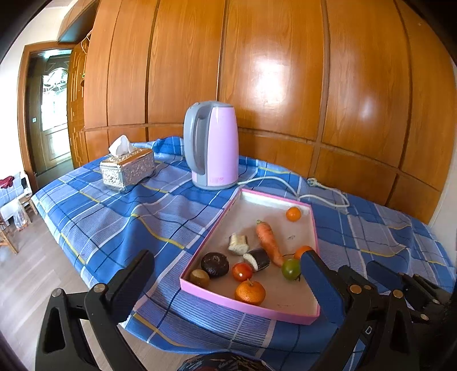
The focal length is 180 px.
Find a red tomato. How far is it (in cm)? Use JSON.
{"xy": [241, 270], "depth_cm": 23.0}
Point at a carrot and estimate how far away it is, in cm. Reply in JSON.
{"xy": [268, 239], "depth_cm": 29.0}
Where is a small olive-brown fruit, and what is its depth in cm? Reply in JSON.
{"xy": [200, 277], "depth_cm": 21.3}
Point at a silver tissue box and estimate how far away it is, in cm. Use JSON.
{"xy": [127, 168], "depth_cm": 44.9}
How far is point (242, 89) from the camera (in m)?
0.54
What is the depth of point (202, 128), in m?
0.41
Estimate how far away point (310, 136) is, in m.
0.54
